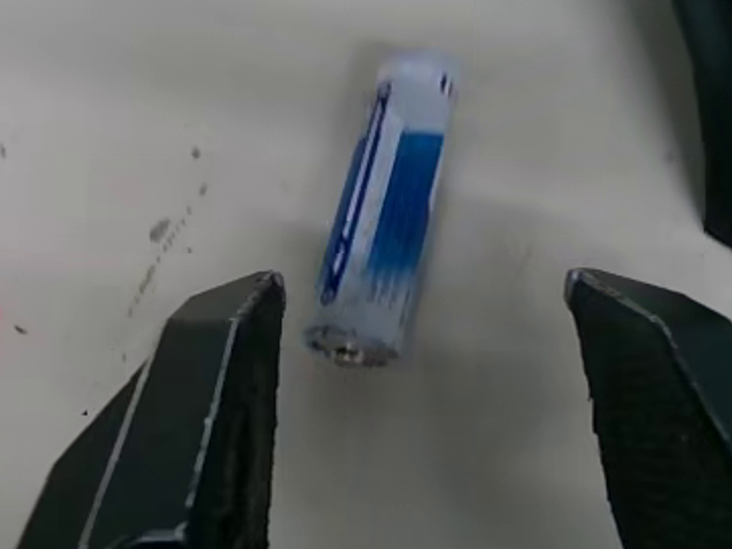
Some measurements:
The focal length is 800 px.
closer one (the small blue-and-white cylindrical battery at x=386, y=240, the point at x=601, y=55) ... the small blue-and-white cylindrical battery at x=386, y=240
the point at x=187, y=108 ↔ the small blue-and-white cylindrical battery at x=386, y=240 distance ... 46 mm
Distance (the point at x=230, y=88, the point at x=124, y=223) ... 30 mm
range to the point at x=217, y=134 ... 134 mm
